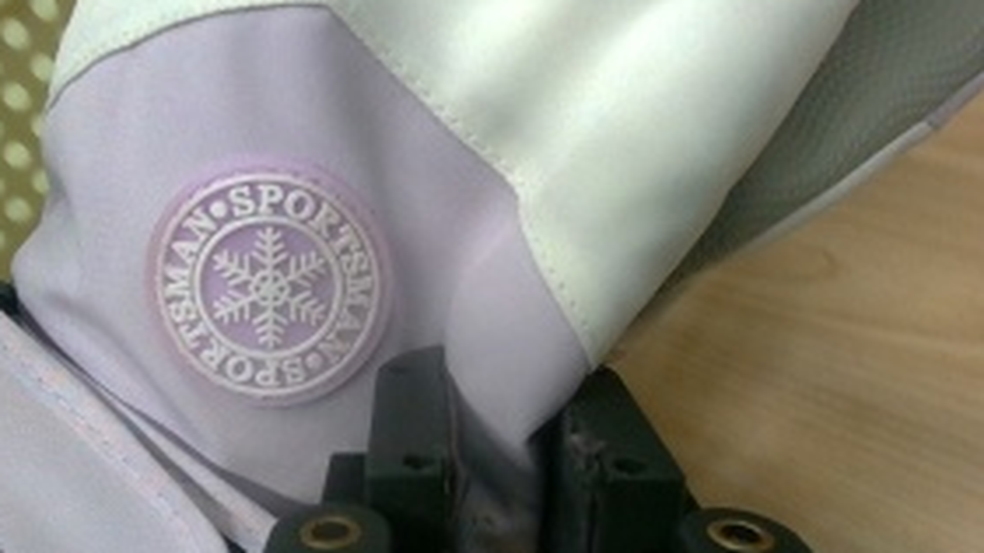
In camera coordinates, the round snowflake badge has a depth of 8.3 cm.
Measured across, the round snowflake badge comes to 2.5 cm.
